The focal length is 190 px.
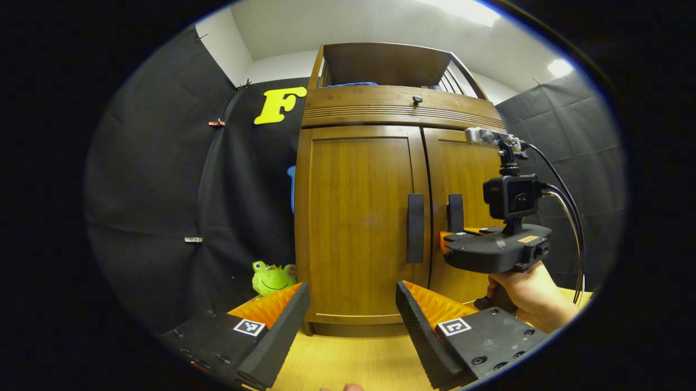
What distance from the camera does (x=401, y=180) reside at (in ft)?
1.207

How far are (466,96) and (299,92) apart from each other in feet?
3.131

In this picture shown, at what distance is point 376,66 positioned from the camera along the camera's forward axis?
0.651m

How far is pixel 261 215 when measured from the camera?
817mm

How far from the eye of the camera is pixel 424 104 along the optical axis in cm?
38.0

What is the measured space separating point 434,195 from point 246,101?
121.3 cm

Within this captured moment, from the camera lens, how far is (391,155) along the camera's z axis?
37.4 cm

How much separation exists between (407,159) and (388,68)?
67.9 cm

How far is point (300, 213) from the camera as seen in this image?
370 millimetres

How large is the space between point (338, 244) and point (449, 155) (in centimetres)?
33.6

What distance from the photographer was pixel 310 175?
0.380 m

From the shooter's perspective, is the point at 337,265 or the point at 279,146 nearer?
the point at 337,265

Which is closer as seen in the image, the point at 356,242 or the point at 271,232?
the point at 356,242

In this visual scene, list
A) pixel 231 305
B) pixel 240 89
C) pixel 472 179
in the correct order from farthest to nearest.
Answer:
pixel 240 89, pixel 231 305, pixel 472 179

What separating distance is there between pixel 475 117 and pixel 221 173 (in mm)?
1114

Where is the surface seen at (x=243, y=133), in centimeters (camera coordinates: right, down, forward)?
(-58.8, -39.9, 85.0)

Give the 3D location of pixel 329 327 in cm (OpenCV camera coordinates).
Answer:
(-5.5, 42.5, 38.3)

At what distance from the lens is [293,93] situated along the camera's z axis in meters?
0.935

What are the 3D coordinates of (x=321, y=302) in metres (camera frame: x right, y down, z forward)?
(-0.064, 0.282, 0.352)

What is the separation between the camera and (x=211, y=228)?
715 mm

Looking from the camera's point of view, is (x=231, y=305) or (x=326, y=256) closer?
(x=326, y=256)

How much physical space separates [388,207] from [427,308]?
28.3 cm

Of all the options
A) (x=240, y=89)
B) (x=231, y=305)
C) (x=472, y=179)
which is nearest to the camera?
(x=472, y=179)
